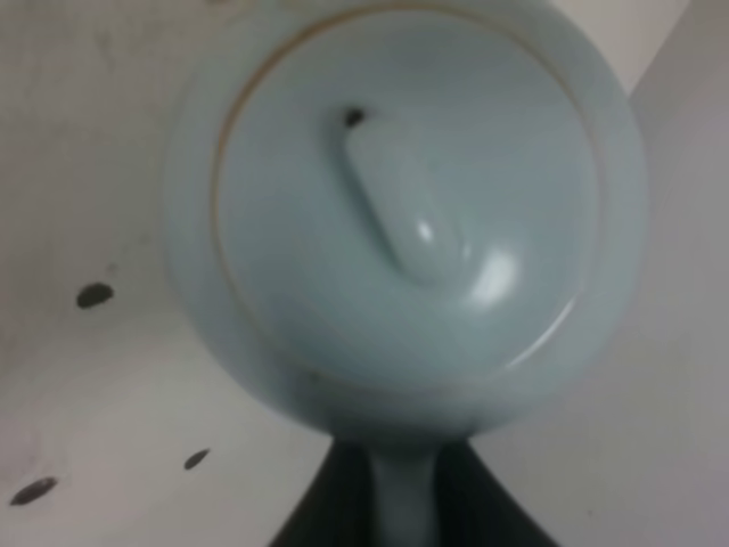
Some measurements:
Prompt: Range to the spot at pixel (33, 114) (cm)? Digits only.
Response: 16.5

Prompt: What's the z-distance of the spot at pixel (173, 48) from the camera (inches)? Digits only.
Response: 7.1

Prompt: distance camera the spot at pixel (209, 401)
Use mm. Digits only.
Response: 281

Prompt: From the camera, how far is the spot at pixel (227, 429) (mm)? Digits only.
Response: 302

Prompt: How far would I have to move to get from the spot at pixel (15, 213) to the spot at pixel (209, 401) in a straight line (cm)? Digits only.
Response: 12.7

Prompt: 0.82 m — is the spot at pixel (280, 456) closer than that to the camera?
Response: Yes.

